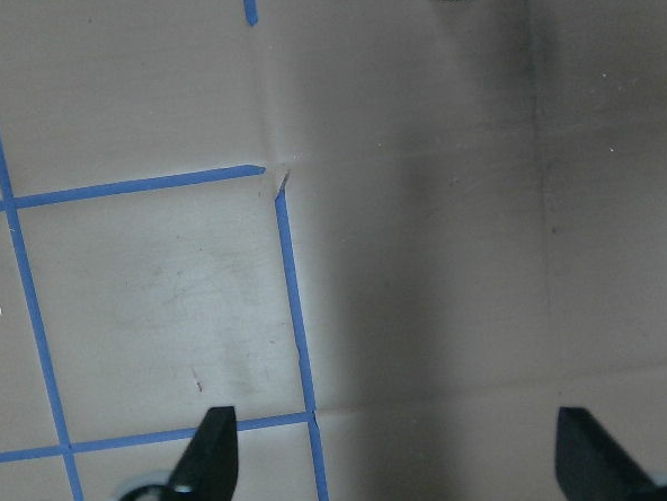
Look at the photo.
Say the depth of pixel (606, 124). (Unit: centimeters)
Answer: ~45.8 cm
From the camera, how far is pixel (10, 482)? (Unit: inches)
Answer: ~20.2 in
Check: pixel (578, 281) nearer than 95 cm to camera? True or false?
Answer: true
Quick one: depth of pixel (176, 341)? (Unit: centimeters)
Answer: ~49.0 cm
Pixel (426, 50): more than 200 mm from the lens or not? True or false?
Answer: true
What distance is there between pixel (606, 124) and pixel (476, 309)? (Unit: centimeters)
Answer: ~20.1 cm
